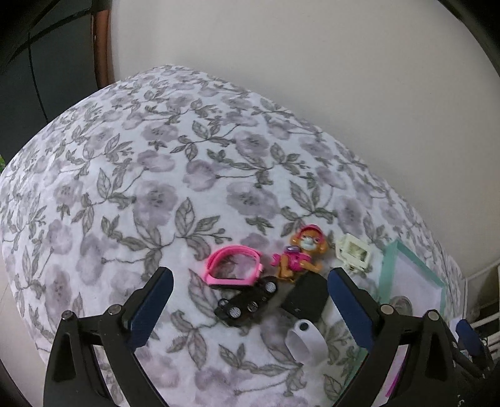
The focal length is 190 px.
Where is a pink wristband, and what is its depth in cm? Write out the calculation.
Pixel: (214, 259)
Edges: (206, 265), (262, 265)
Span in the image = 262 − 206 = 56 px
Actual span ≈ 6.1 cm
Distance from the camera = focal length × actual span ÷ span in the image = 190 × 6.1 ÷ 56 = 20.7 cm
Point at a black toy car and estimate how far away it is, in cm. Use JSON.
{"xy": [237, 311], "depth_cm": 16.3}
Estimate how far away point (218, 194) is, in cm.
25.8
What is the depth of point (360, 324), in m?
0.065
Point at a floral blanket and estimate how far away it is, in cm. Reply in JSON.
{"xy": [172, 164], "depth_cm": 26.8}
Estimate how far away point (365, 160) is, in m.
0.403
